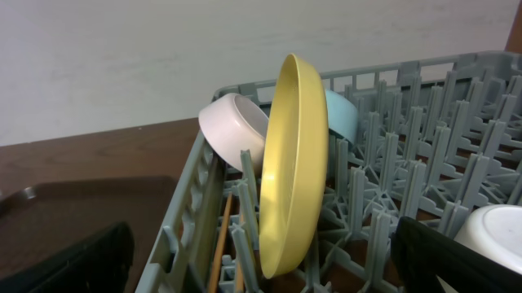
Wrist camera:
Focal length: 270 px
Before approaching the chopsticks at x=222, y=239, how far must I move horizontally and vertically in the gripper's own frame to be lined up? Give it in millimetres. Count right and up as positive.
(-40, -140)
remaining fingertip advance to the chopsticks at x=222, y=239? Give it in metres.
0.145
